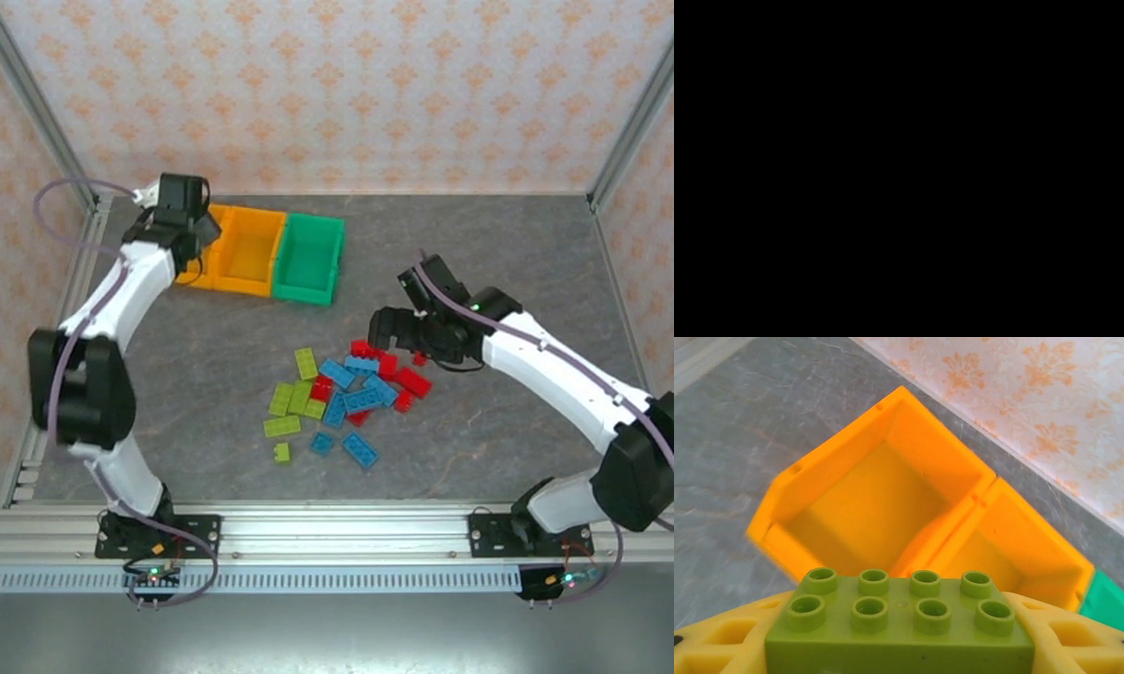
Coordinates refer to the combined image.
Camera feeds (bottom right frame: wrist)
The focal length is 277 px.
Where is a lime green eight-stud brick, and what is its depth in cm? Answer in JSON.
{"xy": [903, 617], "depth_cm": 6.4}
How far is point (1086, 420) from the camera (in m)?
0.306
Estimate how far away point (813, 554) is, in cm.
25.7
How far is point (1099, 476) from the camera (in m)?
0.351
